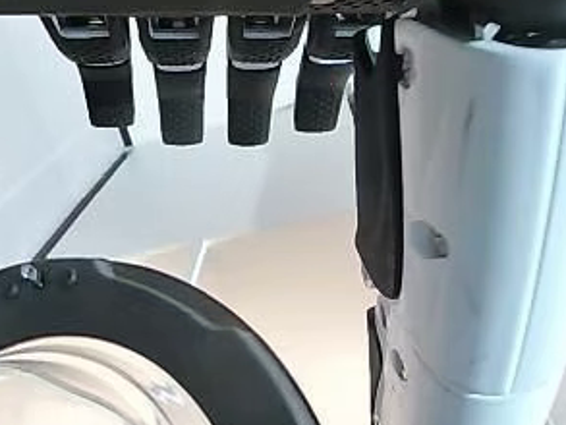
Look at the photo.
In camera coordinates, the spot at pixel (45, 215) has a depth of 1.192 m.
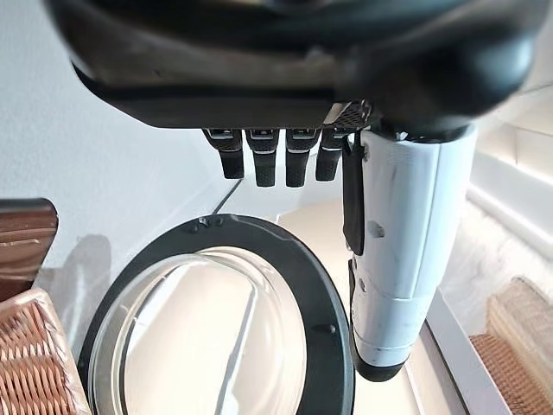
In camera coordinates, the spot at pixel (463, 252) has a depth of 1.405 m.
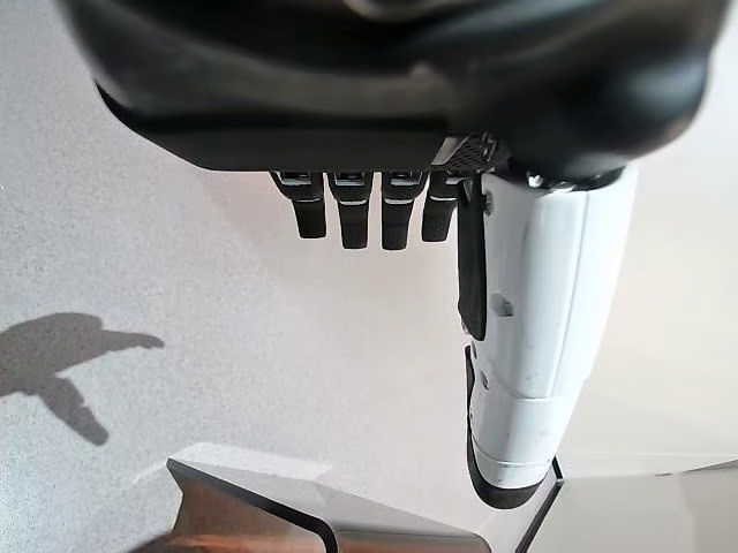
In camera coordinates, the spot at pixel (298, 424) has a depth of 0.617 m.
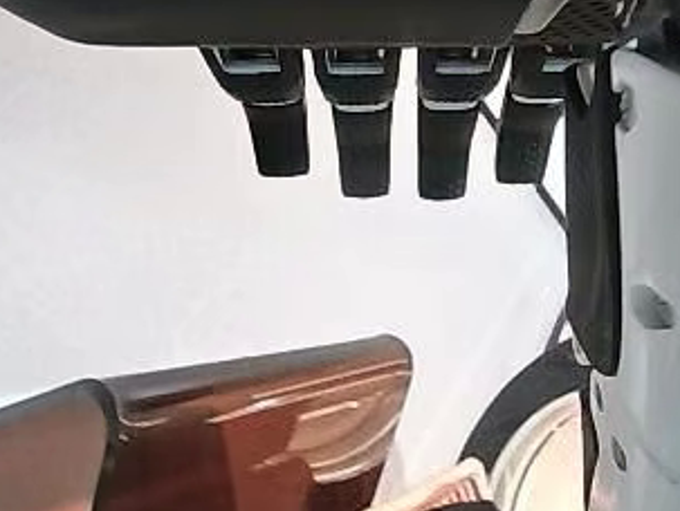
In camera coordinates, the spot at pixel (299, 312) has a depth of 0.920 m.
